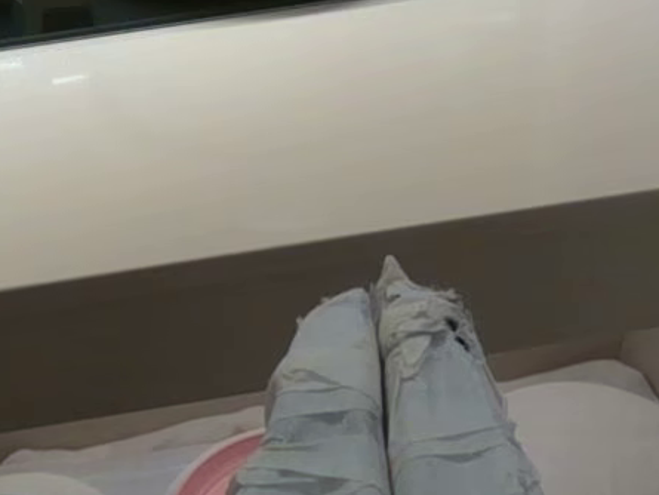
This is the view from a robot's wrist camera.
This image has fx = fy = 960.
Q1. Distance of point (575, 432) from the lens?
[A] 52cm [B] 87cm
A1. [B]

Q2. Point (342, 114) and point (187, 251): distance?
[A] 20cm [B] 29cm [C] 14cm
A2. [C]

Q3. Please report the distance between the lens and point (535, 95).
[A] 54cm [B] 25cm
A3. [A]

